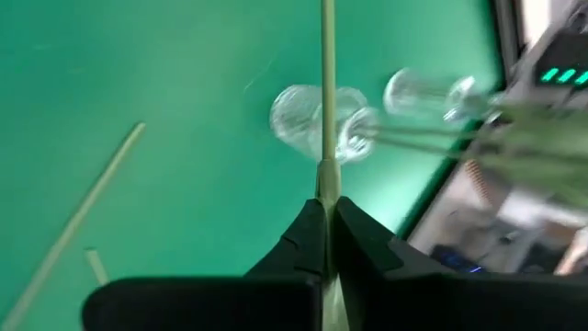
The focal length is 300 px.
Can you tell how far the spot at pixel (152, 227) is from the camera in metres? Roughly is fine. Answer in JSON.
Answer: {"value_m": 0.28}
Can you tell how far the spot at pixel (481, 216) is from the camera in metres? Roughly is fine. Answer in JSON.
Answer: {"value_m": 3.04}
Can you tell how far the spot at pixel (228, 165) is from the camera in metres? Roughly is fine. Answer in JSON.
Answer: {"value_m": 0.31}
Can you tell how far the spot at pixel (158, 110) is from the camera in metres? Roughly is fine. Answer in JSON.
Answer: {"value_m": 0.25}
Can you tell how far the spot at pixel (172, 108) is from the camera in metres? Roughly is fine. Answer in JSON.
Answer: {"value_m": 0.26}
Can you tell how far the spot at pixel (169, 199) is from the camera in metres? Roughly is fine. Answer in JSON.
Answer: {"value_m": 0.28}
what is distance of the spot at pixel (279, 191) to the camera
(in metres) Roughly is fine. Answer in JSON.
Answer: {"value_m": 0.36}
In the actual world, the spot at pixel (172, 108) is how far from the spot at pixel (279, 191) in metres? Roughly is fine. Answer in JSON.
Answer: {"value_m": 0.16}
